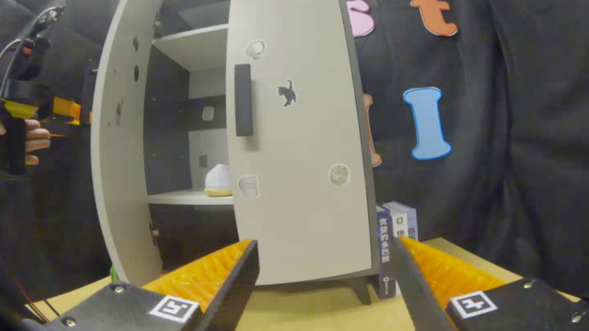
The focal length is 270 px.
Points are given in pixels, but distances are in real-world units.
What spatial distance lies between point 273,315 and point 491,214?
3.283 feet

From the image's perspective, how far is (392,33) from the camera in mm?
904

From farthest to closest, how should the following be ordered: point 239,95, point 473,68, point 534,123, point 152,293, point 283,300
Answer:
point 473,68
point 534,123
point 283,300
point 239,95
point 152,293

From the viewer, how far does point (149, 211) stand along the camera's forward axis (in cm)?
52.8

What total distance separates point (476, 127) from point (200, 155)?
105.1 centimetres

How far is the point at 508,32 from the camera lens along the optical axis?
72.3 centimetres

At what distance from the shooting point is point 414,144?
918 mm

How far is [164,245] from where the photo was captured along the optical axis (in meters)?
0.56

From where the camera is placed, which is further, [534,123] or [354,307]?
[534,123]

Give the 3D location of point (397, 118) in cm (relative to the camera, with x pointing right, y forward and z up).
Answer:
(39.1, 92.3, 19.9)

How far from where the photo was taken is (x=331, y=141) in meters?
0.48

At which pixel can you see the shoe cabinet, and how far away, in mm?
(239, 119), 452 mm

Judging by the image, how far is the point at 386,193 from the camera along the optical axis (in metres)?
0.95

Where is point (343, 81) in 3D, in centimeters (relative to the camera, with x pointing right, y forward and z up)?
(9.5, 48.1, 18.6)

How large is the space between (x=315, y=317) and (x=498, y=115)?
3.574 ft

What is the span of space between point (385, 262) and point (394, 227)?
0.316 ft

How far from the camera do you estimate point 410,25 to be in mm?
889
